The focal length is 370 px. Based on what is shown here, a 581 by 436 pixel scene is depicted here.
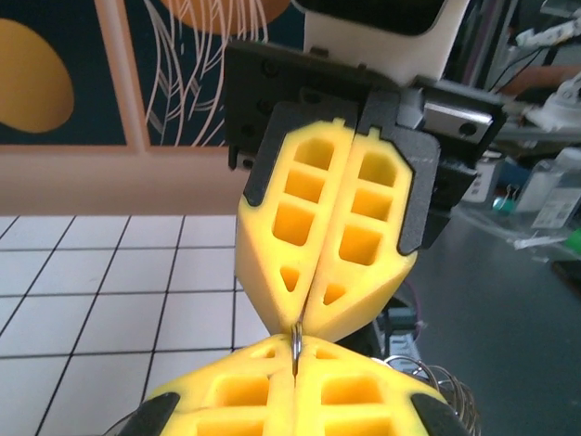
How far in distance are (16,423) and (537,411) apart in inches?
22.83

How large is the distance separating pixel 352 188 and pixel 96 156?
2.291ft

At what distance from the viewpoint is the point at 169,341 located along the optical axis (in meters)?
0.472

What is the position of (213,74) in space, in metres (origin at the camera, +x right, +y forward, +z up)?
(-0.129, 0.615, 0.241)

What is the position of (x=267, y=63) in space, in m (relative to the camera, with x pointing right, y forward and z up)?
(-0.008, 0.128, 0.054)

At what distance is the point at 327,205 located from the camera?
0.335 ft

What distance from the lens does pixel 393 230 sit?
102 mm

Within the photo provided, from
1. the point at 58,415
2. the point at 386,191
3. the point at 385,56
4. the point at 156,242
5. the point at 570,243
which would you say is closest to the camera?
the point at 386,191

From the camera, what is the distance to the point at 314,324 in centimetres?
9.1

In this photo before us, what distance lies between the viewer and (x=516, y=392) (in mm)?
441

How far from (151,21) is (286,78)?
54.5 centimetres

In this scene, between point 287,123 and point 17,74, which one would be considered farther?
point 17,74

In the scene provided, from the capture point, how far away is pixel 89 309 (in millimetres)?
505

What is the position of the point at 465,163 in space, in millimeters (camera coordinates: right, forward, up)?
(69, 145, 21)

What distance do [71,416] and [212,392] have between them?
17.00 inches

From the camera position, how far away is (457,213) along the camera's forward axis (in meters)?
0.742

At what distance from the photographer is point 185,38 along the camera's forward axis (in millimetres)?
579

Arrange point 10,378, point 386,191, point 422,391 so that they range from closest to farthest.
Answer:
point 422,391 → point 386,191 → point 10,378

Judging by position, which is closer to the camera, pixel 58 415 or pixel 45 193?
pixel 58 415

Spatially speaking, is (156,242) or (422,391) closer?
(422,391)

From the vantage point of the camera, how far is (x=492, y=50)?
1.892ft

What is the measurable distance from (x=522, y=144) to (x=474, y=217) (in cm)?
56.6

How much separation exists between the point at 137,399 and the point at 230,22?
54.2 centimetres
